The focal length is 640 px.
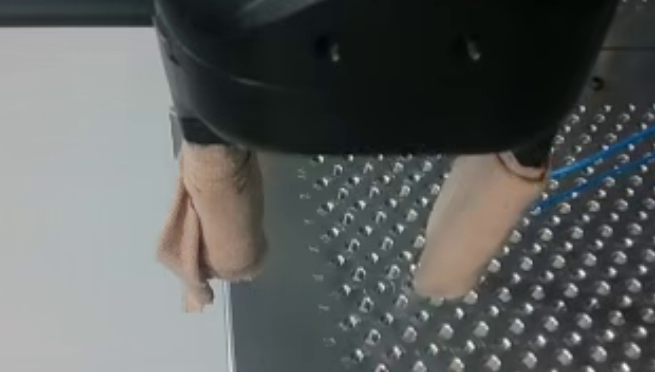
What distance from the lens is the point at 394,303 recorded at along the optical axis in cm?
35.6

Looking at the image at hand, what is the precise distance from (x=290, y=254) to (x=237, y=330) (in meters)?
0.06

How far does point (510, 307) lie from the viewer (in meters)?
0.36

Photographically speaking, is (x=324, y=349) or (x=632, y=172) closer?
(x=324, y=349)

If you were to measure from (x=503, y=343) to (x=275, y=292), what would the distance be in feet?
0.41

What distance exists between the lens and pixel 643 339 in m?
0.36

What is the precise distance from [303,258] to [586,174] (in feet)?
0.68

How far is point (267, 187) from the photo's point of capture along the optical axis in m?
0.40

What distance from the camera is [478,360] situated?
0.34 m

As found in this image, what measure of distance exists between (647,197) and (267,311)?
26.5cm

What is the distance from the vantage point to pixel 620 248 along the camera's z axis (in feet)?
1.30

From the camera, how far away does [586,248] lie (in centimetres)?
39.5

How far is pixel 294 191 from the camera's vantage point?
0.40m

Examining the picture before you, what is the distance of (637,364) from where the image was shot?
345mm

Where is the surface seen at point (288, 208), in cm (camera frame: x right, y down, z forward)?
(-2.4, 1.4, 39.0)

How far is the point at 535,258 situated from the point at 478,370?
0.09 metres

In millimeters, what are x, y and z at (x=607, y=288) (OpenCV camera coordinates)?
(164, 60, 378)

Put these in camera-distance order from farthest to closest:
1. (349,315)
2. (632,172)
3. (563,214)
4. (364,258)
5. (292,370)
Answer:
(632,172), (563,214), (364,258), (349,315), (292,370)

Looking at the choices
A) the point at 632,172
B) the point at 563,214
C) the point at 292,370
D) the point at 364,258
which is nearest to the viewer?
the point at 292,370

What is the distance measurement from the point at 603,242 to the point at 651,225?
1.55 inches

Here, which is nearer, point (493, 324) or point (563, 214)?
point (493, 324)

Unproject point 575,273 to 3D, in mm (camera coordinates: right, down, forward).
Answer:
(148, 52, 385)

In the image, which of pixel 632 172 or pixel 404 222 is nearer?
pixel 404 222
